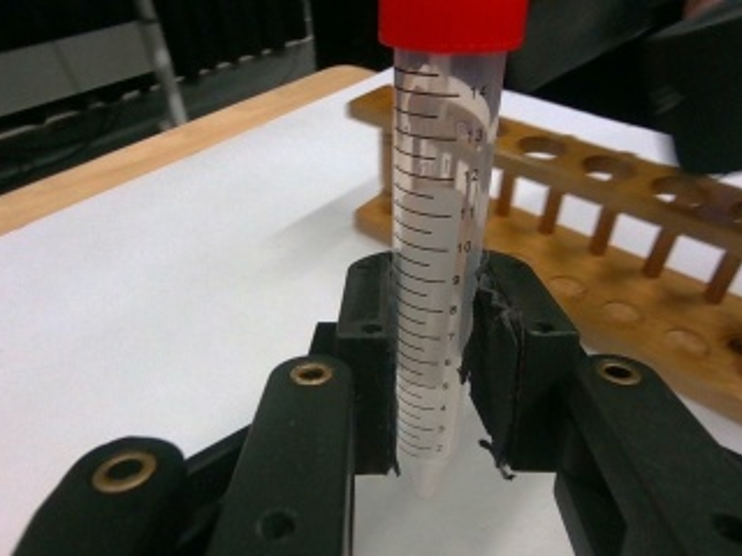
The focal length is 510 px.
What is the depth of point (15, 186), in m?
1.550
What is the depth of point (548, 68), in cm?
14.7
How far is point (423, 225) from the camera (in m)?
0.077
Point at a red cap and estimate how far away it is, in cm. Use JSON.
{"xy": [483, 33], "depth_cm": 6.3}
